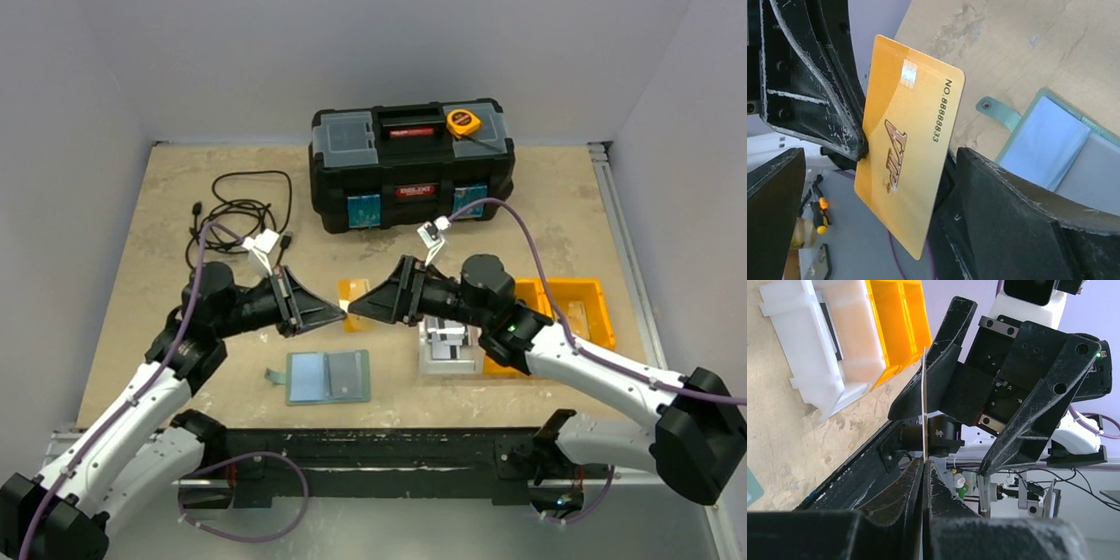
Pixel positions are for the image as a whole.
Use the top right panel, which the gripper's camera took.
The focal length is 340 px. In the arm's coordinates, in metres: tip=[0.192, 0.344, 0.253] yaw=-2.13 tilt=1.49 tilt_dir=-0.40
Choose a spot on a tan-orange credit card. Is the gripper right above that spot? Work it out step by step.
Tan-orange credit card: at (909, 140)
Where the gripper would land: (890, 159)
Gap right in the picture ~ 0.016 m
Gap up in the picture ~ 0.003 m
Picture right, in the arm's axes = (cos(yaw), sin(yaw)) = (cos(-2.13), sin(-2.13)) = (-0.531, -0.848)
Picture up, in the arm's axes = (-sin(yaw), cos(yaw)) = (0.848, -0.531)
Move = gap right * picture right + gap up * picture up = 0.016 * (-0.531, -0.848) + 0.003 * (0.848, -0.531) = (-0.006, -0.015) m
New position = tip + move = (0.192, 0.344) + (-0.006, -0.015) = (0.186, 0.329) m
Distance to move = sqrt((-0.006)**2 + (-0.015)**2) = 0.016 m
Lined up (within 0.02 m)? 0.016 < 0.02, so yes
